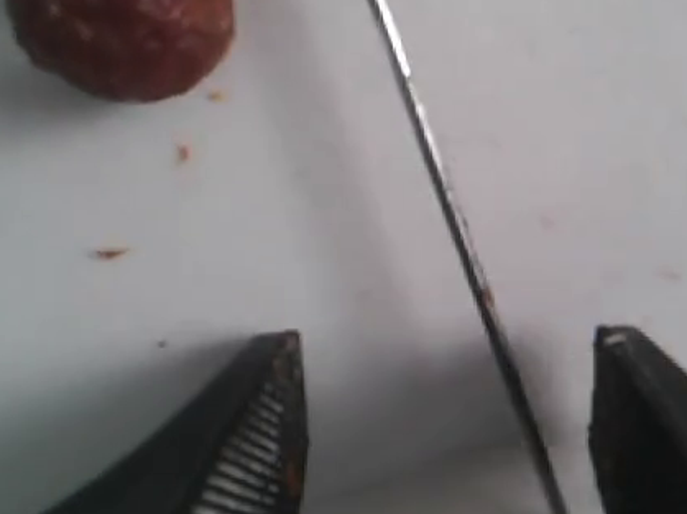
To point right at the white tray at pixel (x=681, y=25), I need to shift 3.4 cm to the right and 5.0 cm up.
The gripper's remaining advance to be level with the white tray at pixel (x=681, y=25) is 1.9 cm.
